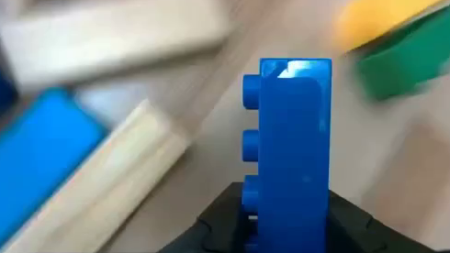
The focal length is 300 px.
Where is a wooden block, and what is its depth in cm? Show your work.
Location: (73, 225)
Edges: (71, 177), (120, 223)
Size in the image = √((120 − 71)² + (223 − 177)²) = 67 px
Physical size ≈ 2.4 cm
Distance = focal length × physical size ÷ size in the image = 300 × 2.4 ÷ 67 = 10.7 cm
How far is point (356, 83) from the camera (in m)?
0.15
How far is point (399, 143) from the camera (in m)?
0.16
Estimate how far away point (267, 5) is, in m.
0.14
